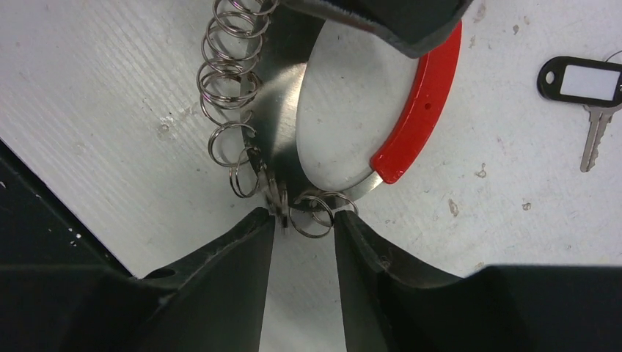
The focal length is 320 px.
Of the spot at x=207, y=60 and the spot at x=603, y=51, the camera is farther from the spot at x=603, y=51.
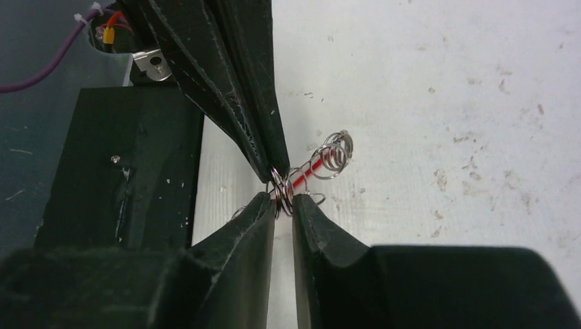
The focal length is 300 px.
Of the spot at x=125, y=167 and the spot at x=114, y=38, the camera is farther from the spot at x=114, y=38.
